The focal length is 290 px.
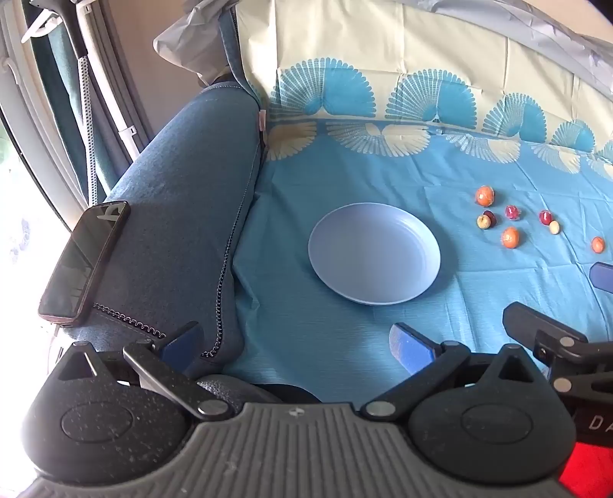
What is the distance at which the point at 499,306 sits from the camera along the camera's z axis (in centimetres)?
34.0

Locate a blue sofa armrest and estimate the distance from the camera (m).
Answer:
[180,215], 0.322 m

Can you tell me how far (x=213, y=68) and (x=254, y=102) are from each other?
0.17 meters

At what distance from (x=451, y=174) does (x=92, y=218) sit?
65.4 centimetres

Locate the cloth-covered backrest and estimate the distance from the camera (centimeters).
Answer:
(384,57), 54.6 centimeters

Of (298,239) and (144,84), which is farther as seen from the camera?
(144,84)

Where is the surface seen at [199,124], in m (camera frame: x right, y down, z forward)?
(-0.182, -0.241, 0.463)

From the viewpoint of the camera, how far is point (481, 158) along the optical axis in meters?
0.58

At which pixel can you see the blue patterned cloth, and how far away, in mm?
(345, 337), 344 mm

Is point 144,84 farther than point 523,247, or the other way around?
point 144,84

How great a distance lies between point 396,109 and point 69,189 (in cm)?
111.5

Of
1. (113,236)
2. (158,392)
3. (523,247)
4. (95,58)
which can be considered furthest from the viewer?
(95,58)

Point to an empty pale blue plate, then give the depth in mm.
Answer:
(375, 252), 424 mm

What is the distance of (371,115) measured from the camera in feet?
2.12

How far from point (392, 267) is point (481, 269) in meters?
0.15

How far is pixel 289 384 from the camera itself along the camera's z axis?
0.911 feet

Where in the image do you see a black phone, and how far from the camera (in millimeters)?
[84, 261], 237 millimeters

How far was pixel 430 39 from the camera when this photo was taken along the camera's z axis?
49.6cm

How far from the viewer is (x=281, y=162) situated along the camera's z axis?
24.61 inches

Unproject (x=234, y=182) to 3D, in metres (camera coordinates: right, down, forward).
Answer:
(-0.109, -0.124, 0.463)

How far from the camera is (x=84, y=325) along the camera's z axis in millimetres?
201

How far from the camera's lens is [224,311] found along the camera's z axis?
13.30 inches
